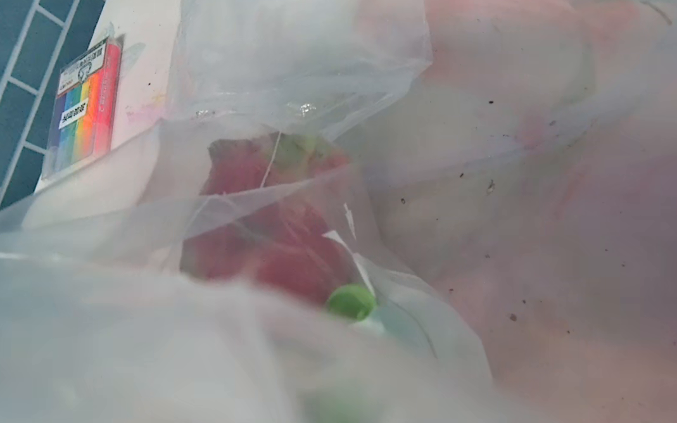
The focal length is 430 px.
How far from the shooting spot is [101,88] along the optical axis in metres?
0.430

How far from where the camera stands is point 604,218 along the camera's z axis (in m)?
0.208

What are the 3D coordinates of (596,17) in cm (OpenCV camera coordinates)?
(13.1, -9.3, 23.6)

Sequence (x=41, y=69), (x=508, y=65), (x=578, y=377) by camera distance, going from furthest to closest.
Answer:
1. (x=41, y=69)
2. (x=508, y=65)
3. (x=578, y=377)

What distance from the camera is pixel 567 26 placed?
0.240 meters

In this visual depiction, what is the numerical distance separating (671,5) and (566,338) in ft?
0.513

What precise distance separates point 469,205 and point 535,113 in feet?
0.182

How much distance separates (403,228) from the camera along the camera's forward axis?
250 millimetres

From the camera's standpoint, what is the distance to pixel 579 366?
7.70 inches

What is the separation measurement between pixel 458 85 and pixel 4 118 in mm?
533

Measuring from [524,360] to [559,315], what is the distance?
0.025 meters

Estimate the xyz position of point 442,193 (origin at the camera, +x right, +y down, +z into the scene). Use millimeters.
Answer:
(57, -9, 245)

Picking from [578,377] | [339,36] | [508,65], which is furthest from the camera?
[339,36]

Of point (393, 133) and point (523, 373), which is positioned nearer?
point (523, 373)

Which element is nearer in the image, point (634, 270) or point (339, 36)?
point (634, 270)

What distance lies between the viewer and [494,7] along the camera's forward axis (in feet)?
0.864

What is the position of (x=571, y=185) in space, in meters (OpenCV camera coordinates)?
(0.111, -0.011, 0.218)

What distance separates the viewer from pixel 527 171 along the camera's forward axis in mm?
229

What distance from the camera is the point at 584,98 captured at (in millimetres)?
227

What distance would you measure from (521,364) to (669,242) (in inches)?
3.08

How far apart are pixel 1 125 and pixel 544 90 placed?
57.8 centimetres

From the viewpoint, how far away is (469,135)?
0.813ft

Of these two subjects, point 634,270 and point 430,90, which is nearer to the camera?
point 634,270
